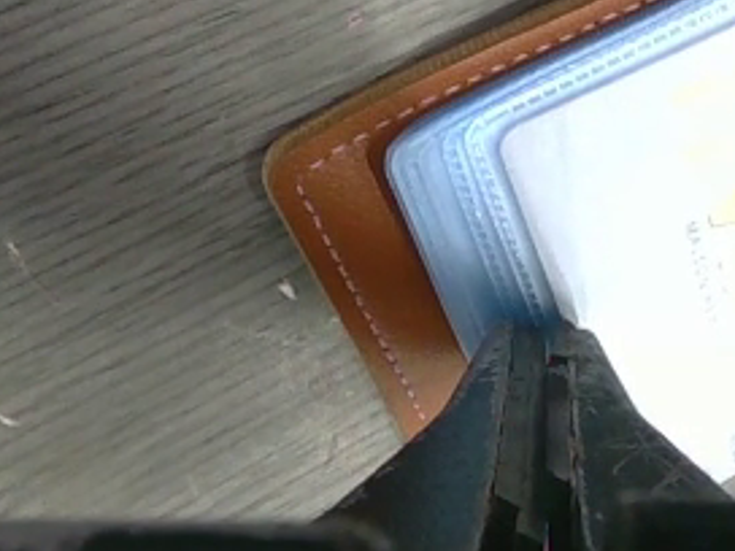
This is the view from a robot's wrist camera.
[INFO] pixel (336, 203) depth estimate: 5 in
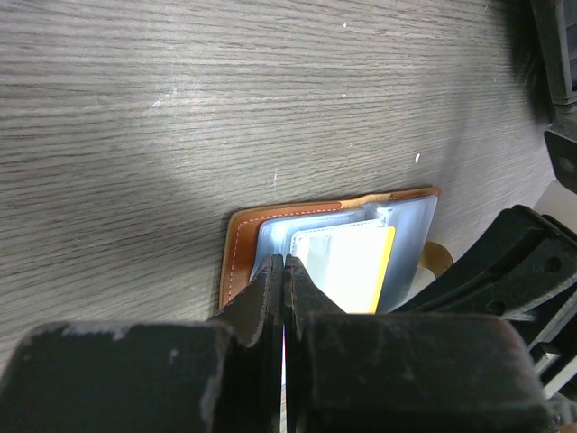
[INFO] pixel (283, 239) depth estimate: 6 in
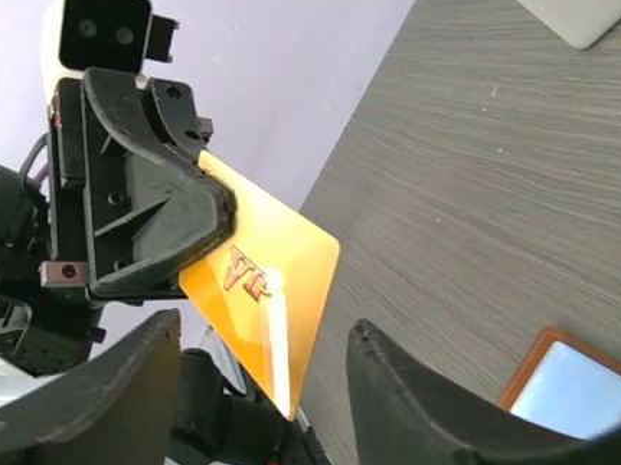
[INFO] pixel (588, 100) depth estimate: 16 in
